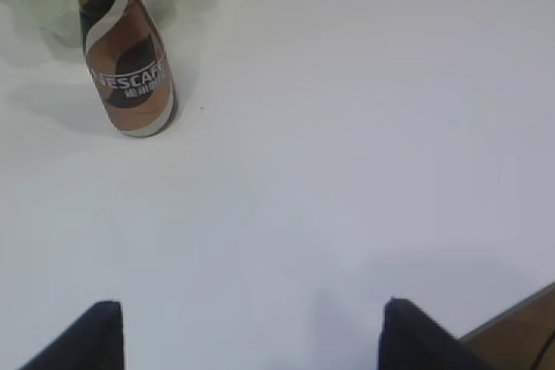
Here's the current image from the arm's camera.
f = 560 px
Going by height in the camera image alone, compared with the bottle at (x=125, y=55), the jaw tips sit lower.
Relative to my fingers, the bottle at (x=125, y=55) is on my left.
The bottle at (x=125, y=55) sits 387 mm from the camera.
